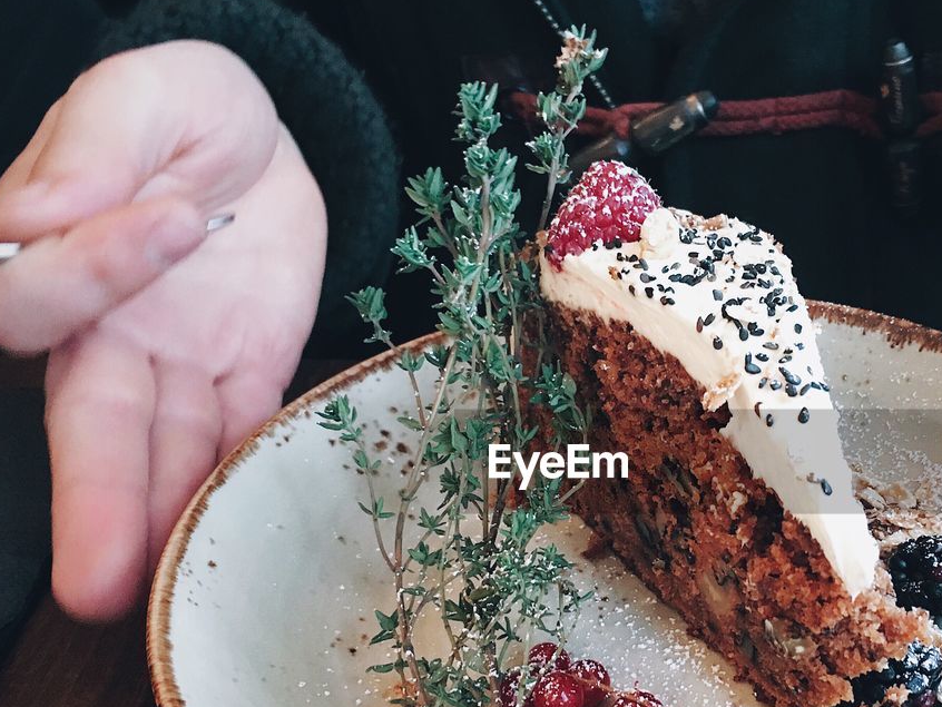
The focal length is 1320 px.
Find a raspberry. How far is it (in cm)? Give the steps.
Pixel: (601, 210)
Endpoints: (547, 248), (644, 179)
Apparent span = sqrt((644 - 547)^2 + (248 - 179)^2) = 119 px
Actual span ≈ 2.7 cm
Distance from the camera = focal length * actual span / apparent span = 1320 * 2.7 / 119 = 29.9 cm
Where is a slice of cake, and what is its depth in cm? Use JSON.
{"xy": [728, 454], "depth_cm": 28.2}
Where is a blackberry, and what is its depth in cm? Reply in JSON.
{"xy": [892, 675], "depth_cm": 26.5}
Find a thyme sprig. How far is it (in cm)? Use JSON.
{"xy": [449, 469], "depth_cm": 28.1}
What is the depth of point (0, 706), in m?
0.283
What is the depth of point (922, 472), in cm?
33.0
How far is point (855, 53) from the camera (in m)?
0.372
